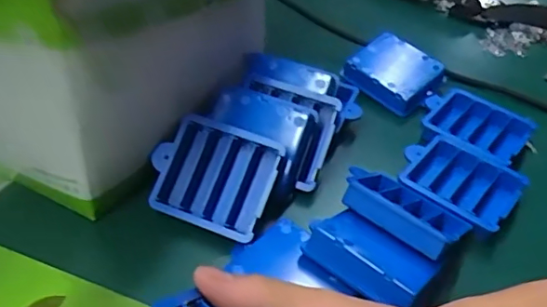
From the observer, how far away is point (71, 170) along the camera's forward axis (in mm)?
314

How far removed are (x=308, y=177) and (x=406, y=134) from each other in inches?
4.05

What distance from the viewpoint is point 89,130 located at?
300 mm

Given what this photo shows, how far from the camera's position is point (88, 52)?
274 millimetres

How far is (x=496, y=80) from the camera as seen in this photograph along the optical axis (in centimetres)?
49.2

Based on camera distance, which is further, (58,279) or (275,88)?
(275,88)

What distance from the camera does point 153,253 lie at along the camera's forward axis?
0.337 meters

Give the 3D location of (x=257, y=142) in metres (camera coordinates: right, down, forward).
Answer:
(-0.010, -0.007, 0.342)

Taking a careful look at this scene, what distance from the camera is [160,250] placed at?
0.337 metres

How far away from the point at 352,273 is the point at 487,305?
0.069 meters

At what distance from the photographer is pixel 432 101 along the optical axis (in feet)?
1.422

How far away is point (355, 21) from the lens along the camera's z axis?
521mm

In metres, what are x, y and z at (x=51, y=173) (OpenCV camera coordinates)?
(-0.130, 0.012, 0.322)

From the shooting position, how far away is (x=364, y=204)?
32.2 centimetres

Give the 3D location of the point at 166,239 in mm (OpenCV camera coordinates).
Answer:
(-66, 53, 338)

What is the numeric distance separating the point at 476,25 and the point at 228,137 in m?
0.334

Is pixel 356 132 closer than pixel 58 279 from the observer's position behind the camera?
No

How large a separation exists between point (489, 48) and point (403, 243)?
29.8 cm

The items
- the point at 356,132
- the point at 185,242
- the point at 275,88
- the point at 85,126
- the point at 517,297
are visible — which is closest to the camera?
the point at 517,297

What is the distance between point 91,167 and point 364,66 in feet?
0.784

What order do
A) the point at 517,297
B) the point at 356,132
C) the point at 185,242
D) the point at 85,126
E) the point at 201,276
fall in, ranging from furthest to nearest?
the point at 356,132
the point at 185,242
the point at 85,126
the point at 517,297
the point at 201,276

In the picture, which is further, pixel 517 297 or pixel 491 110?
pixel 491 110

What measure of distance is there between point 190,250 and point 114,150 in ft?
0.248
